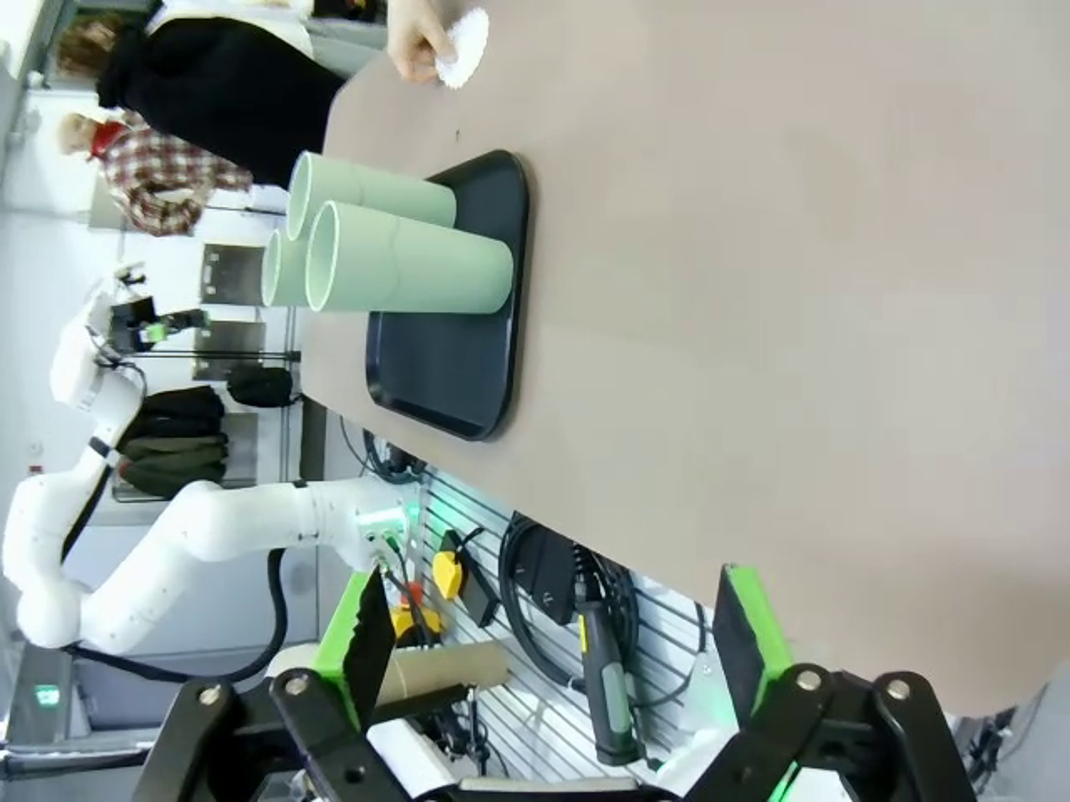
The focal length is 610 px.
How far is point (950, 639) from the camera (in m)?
0.221
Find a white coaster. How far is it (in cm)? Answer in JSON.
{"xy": [470, 34], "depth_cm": 58.2}
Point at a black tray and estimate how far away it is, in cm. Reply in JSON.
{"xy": [440, 371], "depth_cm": 61.8}
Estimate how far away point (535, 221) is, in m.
0.482
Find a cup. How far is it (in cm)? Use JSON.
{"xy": [373, 259], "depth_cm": 42.3}
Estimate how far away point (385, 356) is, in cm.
74.1
